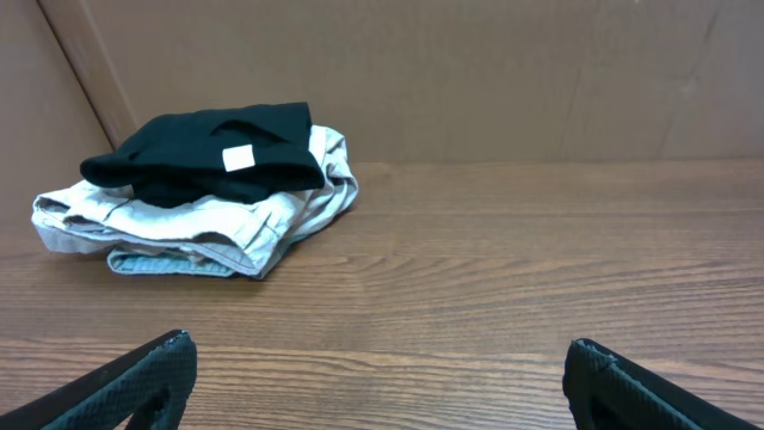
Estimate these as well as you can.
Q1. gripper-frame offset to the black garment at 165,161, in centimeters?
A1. The gripper should go 19.0cm left, 3.3cm down and 24.9cm forward.

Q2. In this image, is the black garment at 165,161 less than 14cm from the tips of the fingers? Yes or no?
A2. No.

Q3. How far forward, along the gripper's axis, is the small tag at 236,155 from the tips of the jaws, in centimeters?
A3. Around 27.5cm to go.

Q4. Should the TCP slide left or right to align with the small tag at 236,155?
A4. My answer: left.

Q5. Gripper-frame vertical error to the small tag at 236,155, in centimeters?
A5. The gripper's vertical error to the small tag at 236,155, expressed in its own frame, is 3.6cm down.

